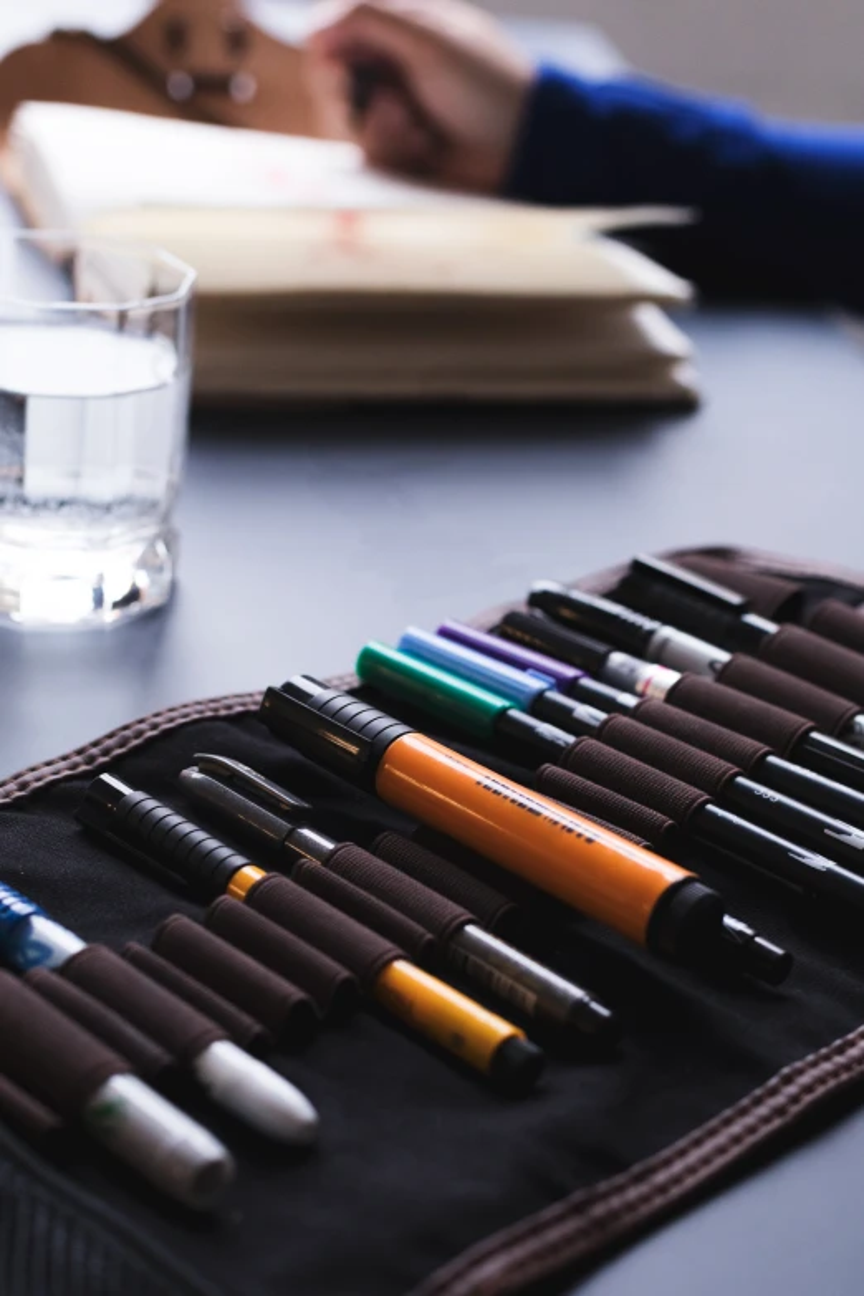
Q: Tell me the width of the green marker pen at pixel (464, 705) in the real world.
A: 1.1 centimetres.
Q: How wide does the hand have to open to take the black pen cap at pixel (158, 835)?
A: 1.2 centimetres.
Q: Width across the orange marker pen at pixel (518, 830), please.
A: 1.6 centimetres.
